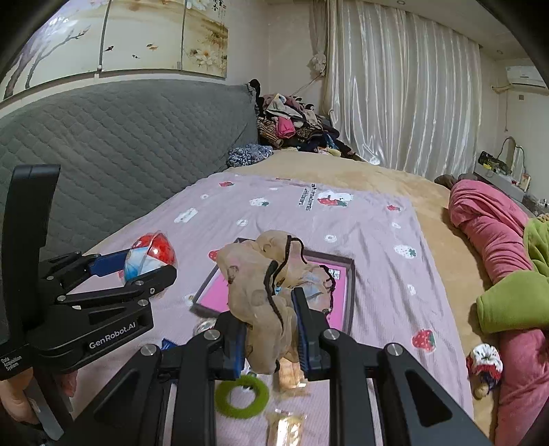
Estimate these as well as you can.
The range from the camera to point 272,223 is 65.5 centimeters.
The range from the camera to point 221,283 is 46.0 centimeters.
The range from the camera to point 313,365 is 6.4 centimeters.
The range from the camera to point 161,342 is 32.1 centimeters.
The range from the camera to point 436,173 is 205.3 centimeters.
